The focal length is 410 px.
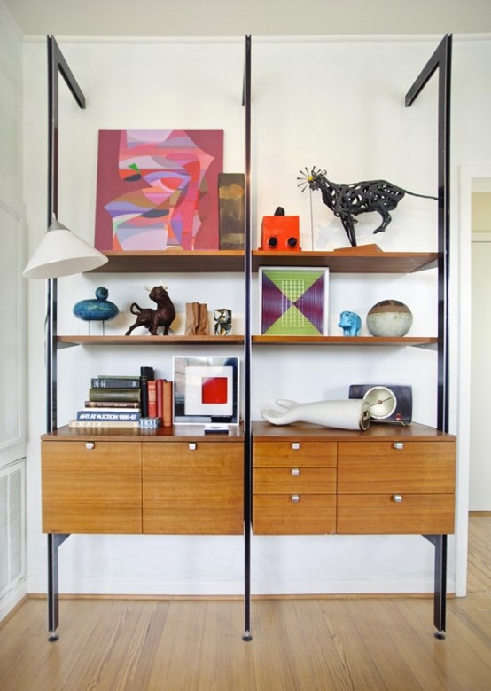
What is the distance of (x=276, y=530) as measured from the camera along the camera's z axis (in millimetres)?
1724

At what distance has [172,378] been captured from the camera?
6.75ft

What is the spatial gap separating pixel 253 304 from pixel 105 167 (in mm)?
1051

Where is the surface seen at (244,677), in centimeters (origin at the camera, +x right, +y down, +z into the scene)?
(-1, 126, 155)

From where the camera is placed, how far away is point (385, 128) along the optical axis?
2166 millimetres

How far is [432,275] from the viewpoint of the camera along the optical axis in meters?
2.16

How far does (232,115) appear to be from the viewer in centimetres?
215

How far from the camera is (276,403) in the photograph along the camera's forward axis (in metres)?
2.06

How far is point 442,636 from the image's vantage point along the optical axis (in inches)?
70.6

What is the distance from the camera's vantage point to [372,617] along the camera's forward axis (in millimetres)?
1936

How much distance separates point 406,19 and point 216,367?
197 cm

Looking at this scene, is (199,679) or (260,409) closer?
(199,679)

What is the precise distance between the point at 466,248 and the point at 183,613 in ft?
7.64

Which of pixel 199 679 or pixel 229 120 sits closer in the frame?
pixel 199 679

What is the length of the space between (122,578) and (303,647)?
0.96 meters

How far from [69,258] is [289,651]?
1793mm

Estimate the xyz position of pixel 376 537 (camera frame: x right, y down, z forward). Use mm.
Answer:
(683, 1000, 2133)

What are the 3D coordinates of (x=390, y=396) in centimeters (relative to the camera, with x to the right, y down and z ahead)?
(73, 26, 204)

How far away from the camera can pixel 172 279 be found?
2.14 meters

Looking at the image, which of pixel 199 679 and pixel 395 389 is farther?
pixel 395 389

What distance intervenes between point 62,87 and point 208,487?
85.3 inches
